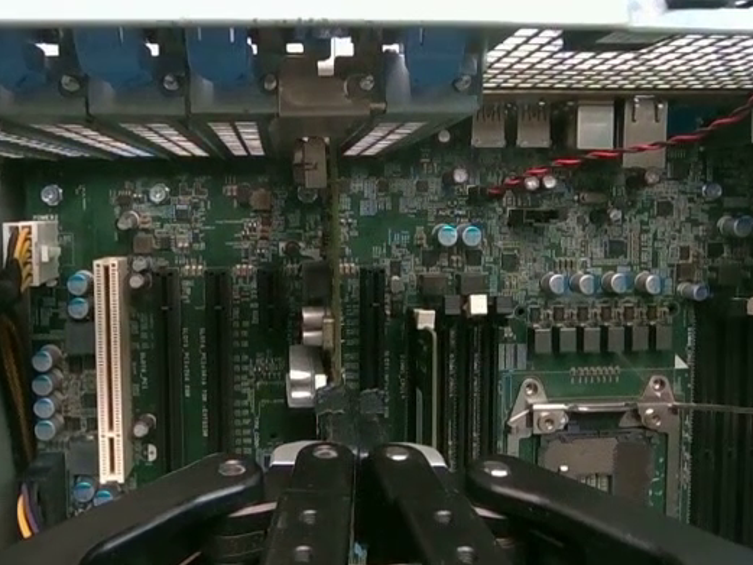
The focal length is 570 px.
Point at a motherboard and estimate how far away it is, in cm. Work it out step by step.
Location: (515, 321)
Endpoints: (30, 314), (694, 322)
Span in the image = √((694 - 30)² + (322 - 314)²) = 664 px
True span ≈ 27.6 cm
Distance from the camera = focal length · true span / span in the image = 570 · 27.6 / 664 = 23.7 cm
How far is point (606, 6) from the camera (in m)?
0.080
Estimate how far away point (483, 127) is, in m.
0.216
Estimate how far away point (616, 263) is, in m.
0.237
